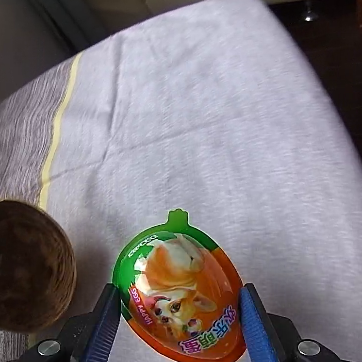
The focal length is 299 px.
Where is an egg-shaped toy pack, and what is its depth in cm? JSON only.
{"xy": [180, 292], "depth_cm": 11.0}
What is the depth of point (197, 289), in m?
0.11
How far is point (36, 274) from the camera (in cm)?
20.9
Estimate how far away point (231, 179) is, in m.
0.20
